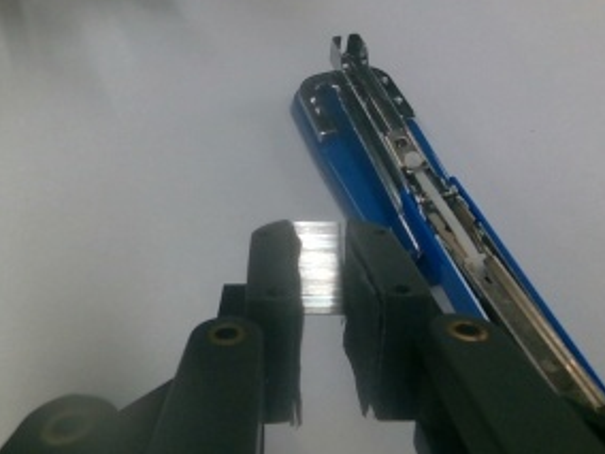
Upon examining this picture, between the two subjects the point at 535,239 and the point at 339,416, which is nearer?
the point at 339,416

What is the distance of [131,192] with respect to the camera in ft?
0.746

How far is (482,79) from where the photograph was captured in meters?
0.284

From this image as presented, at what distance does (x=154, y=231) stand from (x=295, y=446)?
0.374ft

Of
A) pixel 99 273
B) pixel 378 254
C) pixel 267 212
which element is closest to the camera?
pixel 378 254

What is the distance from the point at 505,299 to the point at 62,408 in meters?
0.145

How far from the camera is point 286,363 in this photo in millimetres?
79

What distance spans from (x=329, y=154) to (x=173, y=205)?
0.081 meters

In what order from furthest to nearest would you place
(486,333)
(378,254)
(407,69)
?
1. (407,69)
2. (378,254)
3. (486,333)

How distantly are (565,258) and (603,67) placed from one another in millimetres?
153

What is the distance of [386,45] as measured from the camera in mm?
301

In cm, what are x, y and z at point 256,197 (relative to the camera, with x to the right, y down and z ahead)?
(-2.3, -1.5, 22.8)

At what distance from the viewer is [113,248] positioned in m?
0.209

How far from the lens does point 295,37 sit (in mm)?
305

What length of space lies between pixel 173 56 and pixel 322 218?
15.6cm

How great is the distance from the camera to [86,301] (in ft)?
0.633

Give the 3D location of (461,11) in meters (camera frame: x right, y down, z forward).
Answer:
(0.109, -0.148, 0.326)

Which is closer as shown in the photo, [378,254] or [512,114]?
[378,254]

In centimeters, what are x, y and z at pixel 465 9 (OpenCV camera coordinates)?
(11.2, -15.0, 32.7)

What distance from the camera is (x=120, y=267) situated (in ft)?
0.668

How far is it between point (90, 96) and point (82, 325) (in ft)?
0.484

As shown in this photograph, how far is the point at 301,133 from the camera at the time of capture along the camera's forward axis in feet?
0.827
